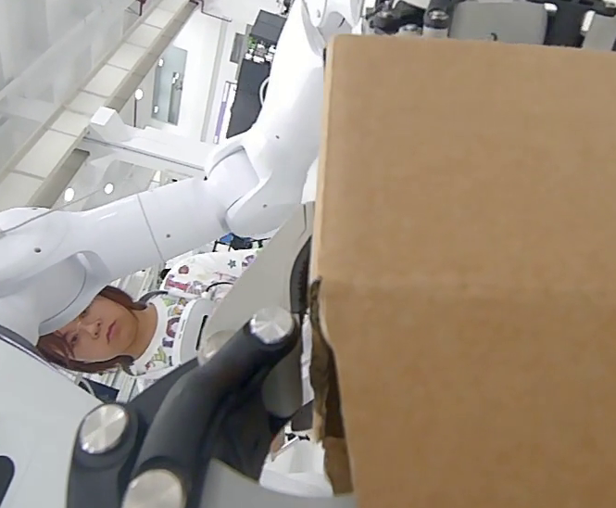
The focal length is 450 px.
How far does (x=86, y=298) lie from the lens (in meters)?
0.552

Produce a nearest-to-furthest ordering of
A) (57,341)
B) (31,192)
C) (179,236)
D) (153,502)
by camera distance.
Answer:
(153,502)
(179,236)
(57,341)
(31,192)

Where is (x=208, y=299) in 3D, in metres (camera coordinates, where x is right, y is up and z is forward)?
(-0.220, -0.095, 1.002)

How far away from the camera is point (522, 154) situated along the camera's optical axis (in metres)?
0.082

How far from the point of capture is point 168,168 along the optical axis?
5.405 meters

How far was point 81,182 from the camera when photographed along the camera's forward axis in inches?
212.37

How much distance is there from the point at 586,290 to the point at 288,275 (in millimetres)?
59

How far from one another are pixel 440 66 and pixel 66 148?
6.113 m

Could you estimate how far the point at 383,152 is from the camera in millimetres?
82

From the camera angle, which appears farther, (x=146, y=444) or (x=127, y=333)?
(x=127, y=333)

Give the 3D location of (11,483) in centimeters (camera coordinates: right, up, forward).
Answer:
(-22.1, -17.0, 35.0)

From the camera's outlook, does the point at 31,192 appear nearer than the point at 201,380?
No

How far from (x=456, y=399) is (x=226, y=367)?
0.039m

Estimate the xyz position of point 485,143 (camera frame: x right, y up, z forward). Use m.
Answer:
(0.035, 0.022, 0.083)

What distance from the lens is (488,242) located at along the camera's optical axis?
6.8 centimetres

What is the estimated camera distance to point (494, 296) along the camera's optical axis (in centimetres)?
6.3

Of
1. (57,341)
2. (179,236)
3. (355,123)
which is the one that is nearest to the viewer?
(355,123)

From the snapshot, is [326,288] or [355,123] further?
[355,123]

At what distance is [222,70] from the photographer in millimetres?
5919

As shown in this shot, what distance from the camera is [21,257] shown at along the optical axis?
0.474 metres

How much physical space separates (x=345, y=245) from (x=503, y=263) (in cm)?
2.4

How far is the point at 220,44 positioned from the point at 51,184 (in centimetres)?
278.9

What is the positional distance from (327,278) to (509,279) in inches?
1.07
